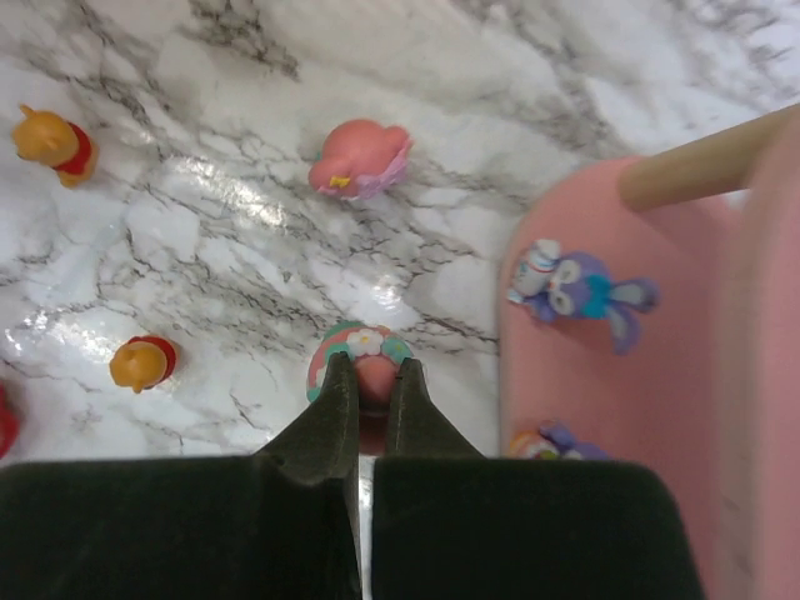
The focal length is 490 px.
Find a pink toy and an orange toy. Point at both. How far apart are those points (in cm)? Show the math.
Pink toy: at (363, 161), depth ≈ 24.8 cm
Orange toy: at (48, 140), depth ≈ 23.1 cm
Offset in the image plane ≈ 14.9 cm
Depth offset = 24.8 - 23.1 = 1.7 cm
Straight-line distance = √(offset in the image plane² + depth offset²) = √(14.9² + 1.7²) = 15.0 cm
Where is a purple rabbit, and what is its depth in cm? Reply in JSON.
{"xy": [579, 290], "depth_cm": 24.9}
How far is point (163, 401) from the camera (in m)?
0.29
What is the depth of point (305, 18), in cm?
29.4
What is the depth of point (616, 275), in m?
0.31
